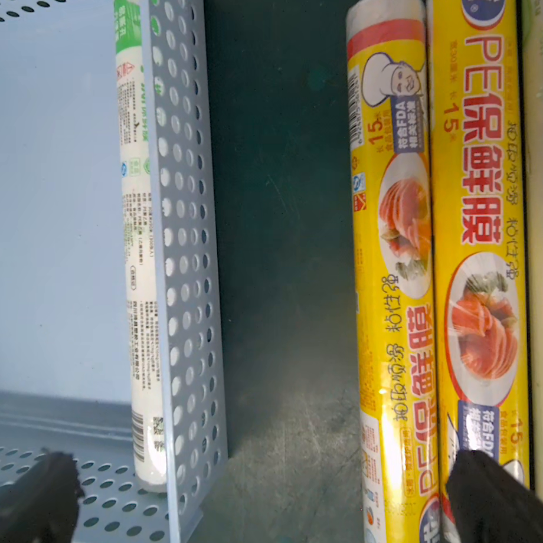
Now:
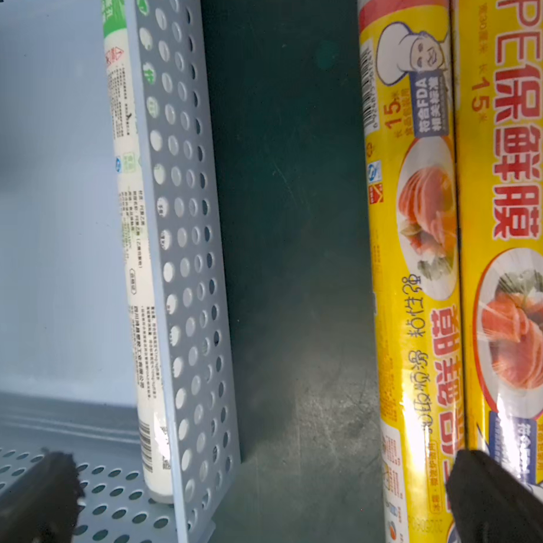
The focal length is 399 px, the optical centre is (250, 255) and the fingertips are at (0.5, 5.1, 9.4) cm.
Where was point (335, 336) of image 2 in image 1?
[319, 335]
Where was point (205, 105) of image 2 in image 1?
[205, 119]
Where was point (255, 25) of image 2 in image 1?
[253, 49]
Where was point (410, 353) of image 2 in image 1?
[388, 347]
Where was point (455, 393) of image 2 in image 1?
[428, 385]
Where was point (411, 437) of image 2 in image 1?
[387, 424]
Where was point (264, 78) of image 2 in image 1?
[261, 97]
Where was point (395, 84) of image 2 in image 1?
[378, 105]
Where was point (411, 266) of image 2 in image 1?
[389, 267]
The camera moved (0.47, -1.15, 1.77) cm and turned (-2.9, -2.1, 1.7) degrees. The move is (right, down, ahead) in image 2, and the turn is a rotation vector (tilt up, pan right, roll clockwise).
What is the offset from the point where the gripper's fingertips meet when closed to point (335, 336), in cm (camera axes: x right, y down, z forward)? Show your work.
Same point in image 1: (319, 335)
Lens distortion: small
Corrected for the turn = (319, 335) rotated by (2.9, 2.1, -1.7) degrees = (336, 312)
Disparity in y = 312 - 336 = -24 px
Pixels from centre = 312 - 255 = 57 px
Depth = (focal length × move down - pixels from centre × move ahead) / disparity = (399 × (-1.15) - 57 × 1.77) / (-24) = (-458.85 - 100.89) / (-24) = -559.74 / (-24) = 23.3 cm
Right of the camera ≈ 5.0 cm
Down from the camera ≈ 4.4 cm
From the fingertips = (right, down, depth) - fingertips = (5.0, 4.4, 23.3) - (0.5, 5.1, 9.4) = (4.5, -0.7, 13.9) cm
Between the fingers? no
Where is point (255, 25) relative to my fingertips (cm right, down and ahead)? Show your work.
Same point in image 1: (253, 49)
Lens distortion: small
Corrected for the turn = (253, 49) rotated by (2.9, 2.1, -1.7) degrees = (261, 22)
Disparity in x = 261 - 255 = 6 px, too small to triangulate
Depth ≈ 23.8 cm
Right of the camera ≈ 0.3 cm
Down from the camera ≈ -12.9 cm
From the fingertips = (right, down, depth) - fingertips = (0.3, -12.9, 23.8) - (0.5, 5.1, 9.4) = (-0.2, -18.0, 14.4) cm
Between the fingers? no
